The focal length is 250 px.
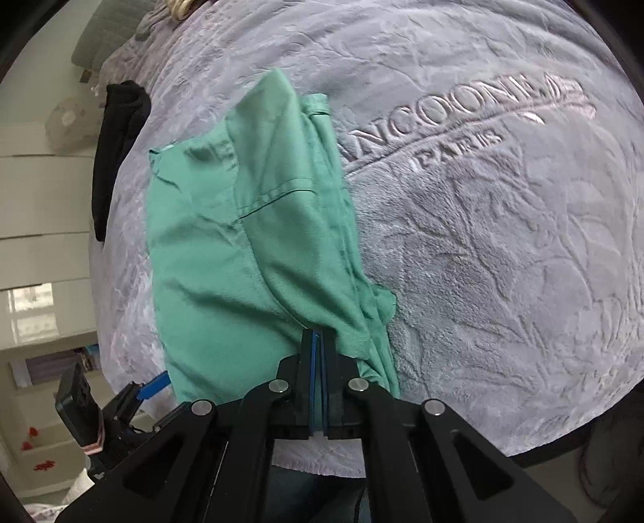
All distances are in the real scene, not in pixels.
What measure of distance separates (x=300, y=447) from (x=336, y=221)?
8.61 inches

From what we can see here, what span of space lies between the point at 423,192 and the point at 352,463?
0.224 metres

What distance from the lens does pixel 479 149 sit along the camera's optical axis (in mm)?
114

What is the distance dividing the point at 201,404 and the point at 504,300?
0.492 feet

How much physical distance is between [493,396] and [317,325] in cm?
11.9

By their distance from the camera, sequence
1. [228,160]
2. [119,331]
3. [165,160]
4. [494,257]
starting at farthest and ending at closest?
[119,331]
[165,160]
[228,160]
[494,257]

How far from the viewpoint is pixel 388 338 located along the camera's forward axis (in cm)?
14.8

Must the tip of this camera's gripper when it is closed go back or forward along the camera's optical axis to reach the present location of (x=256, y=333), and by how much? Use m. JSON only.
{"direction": "forward", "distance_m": 0.045}

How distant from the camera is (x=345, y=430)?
64 mm

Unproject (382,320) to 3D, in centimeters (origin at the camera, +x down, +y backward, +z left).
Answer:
(3.0, -14.5, -4.0)

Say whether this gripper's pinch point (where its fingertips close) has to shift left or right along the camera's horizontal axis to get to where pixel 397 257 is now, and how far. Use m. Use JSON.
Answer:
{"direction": "right", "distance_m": 0.048}

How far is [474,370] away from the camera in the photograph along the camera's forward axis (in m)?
0.115

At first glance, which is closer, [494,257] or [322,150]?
[494,257]

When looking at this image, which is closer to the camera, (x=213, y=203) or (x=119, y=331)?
(x=213, y=203)

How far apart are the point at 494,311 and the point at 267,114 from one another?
20.2 centimetres

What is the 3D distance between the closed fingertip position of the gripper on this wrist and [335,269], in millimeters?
40

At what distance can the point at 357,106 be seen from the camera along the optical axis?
0.535 ft

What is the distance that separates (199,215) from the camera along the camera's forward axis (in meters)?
0.198

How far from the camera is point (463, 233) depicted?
0.122 metres

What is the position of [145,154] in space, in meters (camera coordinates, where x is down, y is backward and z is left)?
(-0.234, -0.366, 0.341)

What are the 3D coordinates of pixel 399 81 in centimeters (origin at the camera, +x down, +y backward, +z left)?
(-14.6, -14.0, -6.3)

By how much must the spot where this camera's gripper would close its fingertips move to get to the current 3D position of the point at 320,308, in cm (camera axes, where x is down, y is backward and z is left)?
(-1.6, -1.1, -0.1)

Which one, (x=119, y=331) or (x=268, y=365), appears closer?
(x=268, y=365)

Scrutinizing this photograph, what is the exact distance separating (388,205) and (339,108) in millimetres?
100

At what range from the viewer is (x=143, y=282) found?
374mm

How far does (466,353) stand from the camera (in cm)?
11.9

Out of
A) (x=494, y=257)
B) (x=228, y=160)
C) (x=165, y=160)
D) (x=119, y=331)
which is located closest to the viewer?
(x=494, y=257)
